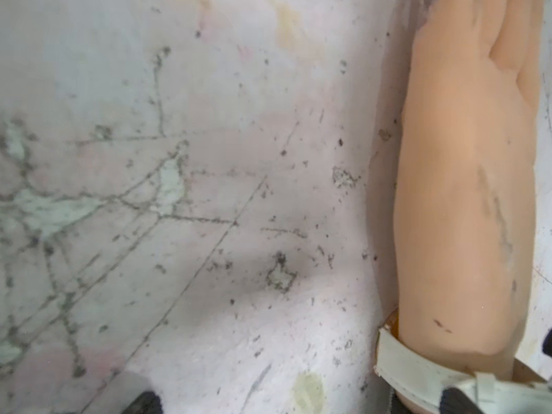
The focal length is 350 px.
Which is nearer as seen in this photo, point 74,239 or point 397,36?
point 74,239

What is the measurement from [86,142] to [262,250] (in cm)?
5.3

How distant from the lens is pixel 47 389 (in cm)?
8.3

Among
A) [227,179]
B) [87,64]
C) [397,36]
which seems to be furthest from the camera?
[397,36]

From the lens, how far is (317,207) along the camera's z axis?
0.12m

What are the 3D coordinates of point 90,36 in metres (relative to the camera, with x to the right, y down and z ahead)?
(-0.038, -0.033, 0.077)

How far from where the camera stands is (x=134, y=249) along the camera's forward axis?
3.46 inches

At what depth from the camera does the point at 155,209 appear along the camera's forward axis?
0.291ft

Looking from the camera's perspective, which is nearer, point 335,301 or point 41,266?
point 41,266

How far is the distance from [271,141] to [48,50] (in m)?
0.05

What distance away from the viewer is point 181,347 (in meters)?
0.10

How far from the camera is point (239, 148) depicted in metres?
0.10

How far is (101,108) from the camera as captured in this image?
0.261 ft

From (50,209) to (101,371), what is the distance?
3.9cm

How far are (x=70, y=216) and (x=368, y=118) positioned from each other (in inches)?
3.65

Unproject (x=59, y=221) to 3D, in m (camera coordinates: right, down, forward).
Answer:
(-0.047, 0.003, 0.079)

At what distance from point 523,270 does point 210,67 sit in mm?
121

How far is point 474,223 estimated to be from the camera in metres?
0.10

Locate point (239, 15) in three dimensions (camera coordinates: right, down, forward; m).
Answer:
(-0.009, -0.046, 0.092)

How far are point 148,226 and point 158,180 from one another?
0.01 metres

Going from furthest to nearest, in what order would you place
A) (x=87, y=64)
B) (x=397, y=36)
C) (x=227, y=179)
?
(x=397, y=36) > (x=227, y=179) > (x=87, y=64)

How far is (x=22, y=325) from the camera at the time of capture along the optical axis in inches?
3.09

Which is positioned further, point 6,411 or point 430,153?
point 430,153
